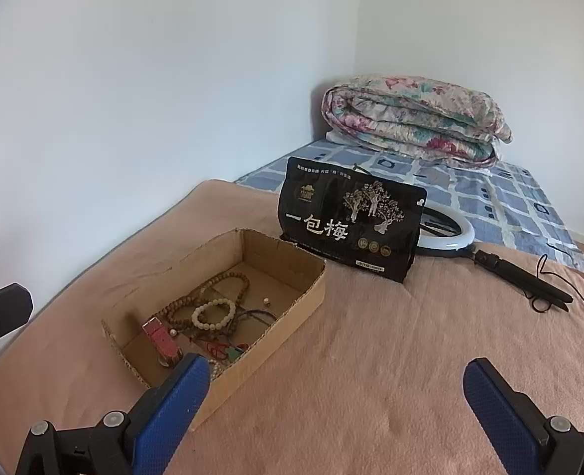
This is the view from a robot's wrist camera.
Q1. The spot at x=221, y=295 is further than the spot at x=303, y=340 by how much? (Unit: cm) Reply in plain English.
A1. Along the viewing axis, the spot at x=221, y=295 lies beyond the spot at x=303, y=340 by 6.0cm.

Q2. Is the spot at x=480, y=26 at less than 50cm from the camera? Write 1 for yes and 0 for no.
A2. 0

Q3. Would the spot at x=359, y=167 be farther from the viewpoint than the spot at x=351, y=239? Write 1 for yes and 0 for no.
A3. 1

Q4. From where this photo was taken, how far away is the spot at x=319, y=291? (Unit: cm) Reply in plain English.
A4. The scene depth at the spot at x=319, y=291 is 38.9cm.

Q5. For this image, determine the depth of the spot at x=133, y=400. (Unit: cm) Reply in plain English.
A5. The range from the camera to the spot at x=133, y=400 is 28.1cm.

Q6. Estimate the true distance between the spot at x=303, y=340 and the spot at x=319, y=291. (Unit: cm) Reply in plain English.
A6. As the crow flies, the spot at x=303, y=340 to the spot at x=319, y=291 is 6.7cm.

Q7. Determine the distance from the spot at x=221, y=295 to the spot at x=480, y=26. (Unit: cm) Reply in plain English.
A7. The Euclidean distance from the spot at x=221, y=295 to the spot at x=480, y=26 measures 165.1cm.

